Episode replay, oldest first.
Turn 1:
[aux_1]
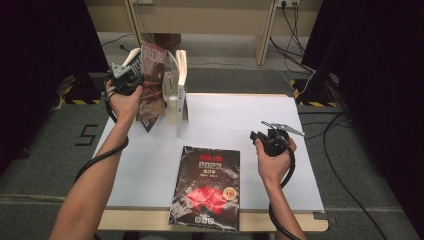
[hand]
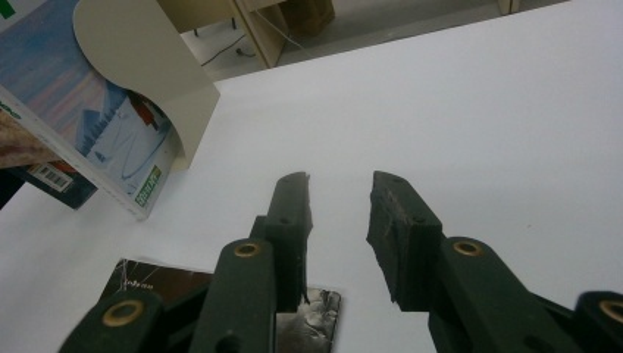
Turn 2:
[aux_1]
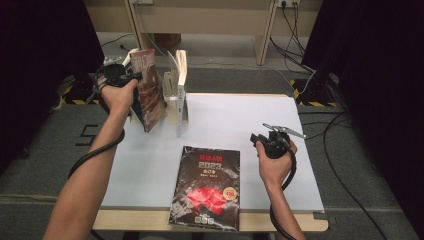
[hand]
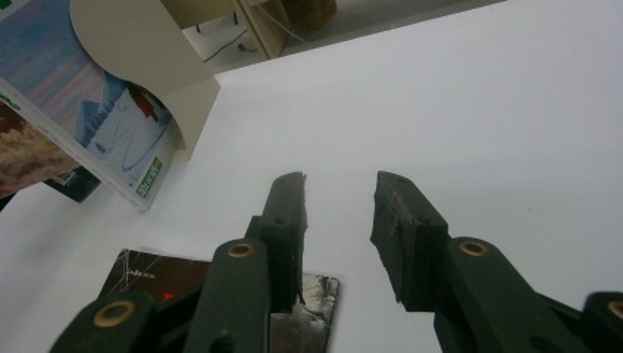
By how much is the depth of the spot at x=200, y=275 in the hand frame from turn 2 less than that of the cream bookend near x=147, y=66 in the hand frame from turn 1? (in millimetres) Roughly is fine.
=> 70mm
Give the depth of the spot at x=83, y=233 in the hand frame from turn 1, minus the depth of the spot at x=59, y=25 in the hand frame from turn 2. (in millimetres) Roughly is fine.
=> 109mm
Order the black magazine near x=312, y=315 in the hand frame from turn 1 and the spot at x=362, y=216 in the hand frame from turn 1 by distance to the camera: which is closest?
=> the black magazine near x=312, y=315 in the hand frame from turn 1
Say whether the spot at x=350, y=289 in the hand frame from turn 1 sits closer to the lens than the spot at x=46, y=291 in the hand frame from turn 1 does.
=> yep
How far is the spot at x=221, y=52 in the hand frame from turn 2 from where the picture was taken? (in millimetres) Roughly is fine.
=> 2194mm
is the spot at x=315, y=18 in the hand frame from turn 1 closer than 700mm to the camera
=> nope
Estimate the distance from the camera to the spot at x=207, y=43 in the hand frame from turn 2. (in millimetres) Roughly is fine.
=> 2370mm
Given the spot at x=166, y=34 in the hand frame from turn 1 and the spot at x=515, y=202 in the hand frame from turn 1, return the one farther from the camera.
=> the spot at x=166, y=34 in the hand frame from turn 1
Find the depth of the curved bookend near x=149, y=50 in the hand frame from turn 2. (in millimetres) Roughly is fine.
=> 327mm
